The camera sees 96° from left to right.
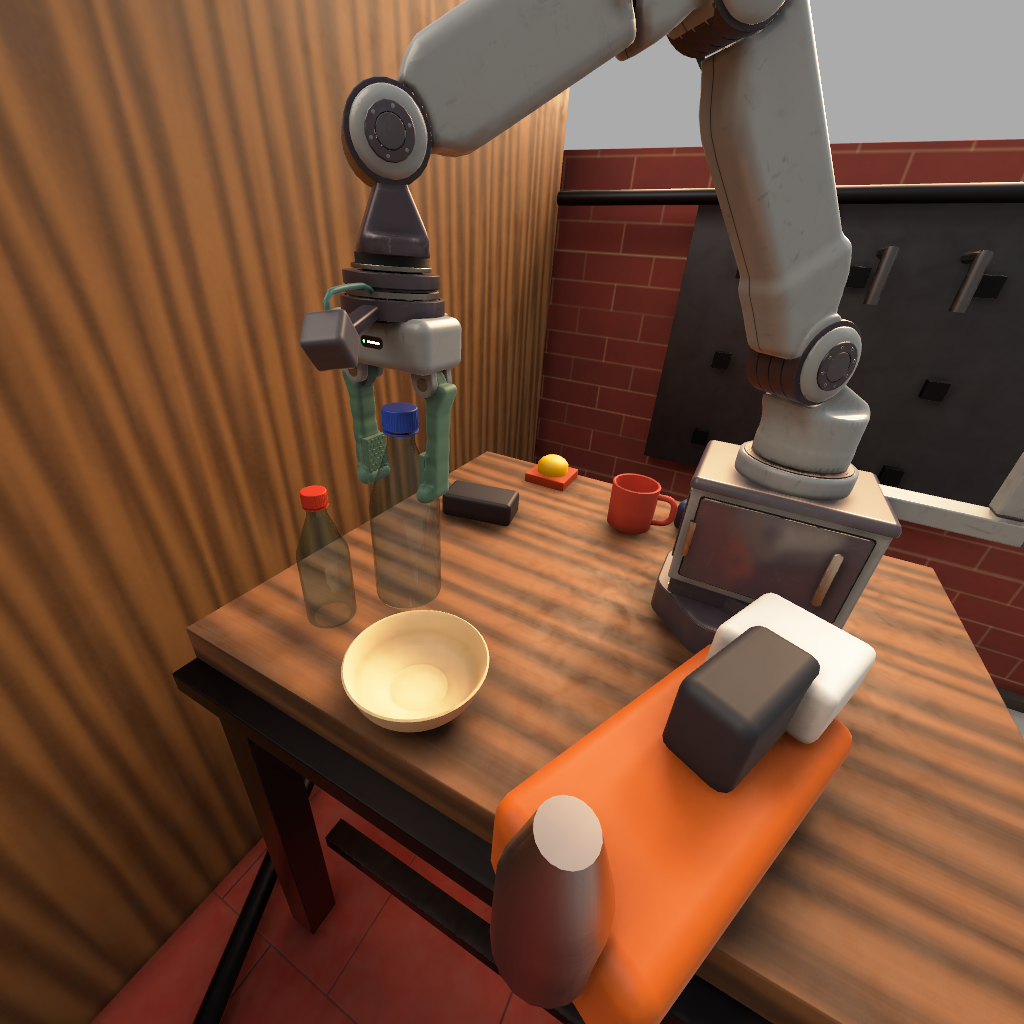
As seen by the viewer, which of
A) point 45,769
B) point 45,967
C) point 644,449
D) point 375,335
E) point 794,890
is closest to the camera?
point 375,335

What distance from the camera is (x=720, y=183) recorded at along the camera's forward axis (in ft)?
1.18

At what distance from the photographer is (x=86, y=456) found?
1.873 feet

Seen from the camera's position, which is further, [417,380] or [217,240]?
[217,240]

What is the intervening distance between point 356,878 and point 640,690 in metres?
0.92

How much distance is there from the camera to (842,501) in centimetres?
49.2

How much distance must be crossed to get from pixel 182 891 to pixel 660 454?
1744mm

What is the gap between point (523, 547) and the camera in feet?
2.51

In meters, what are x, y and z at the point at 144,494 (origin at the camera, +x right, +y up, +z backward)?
(-0.516, 0.025, -0.641)

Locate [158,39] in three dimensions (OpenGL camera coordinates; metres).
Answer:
(-0.405, 0.541, -0.523)

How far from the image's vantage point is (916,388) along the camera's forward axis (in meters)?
1.30

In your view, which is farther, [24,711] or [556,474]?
[556,474]

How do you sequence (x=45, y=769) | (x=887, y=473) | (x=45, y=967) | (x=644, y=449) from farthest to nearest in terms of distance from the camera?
(x=644, y=449), (x=887, y=473), (x=45, y=967), (x=45, y=769)

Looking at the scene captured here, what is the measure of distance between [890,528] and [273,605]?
28.14 inches

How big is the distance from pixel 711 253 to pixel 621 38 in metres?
1.34

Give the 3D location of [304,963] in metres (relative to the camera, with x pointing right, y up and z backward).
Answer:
(-0.401, -0.872, -0.882)

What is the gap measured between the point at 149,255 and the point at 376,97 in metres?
0.51

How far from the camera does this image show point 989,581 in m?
1.46

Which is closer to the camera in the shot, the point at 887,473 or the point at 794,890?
the point at 794,890

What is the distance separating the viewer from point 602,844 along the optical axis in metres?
0.23

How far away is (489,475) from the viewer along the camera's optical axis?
1008mm

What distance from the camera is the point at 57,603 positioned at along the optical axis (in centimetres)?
58.7

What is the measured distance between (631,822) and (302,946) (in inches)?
39.65
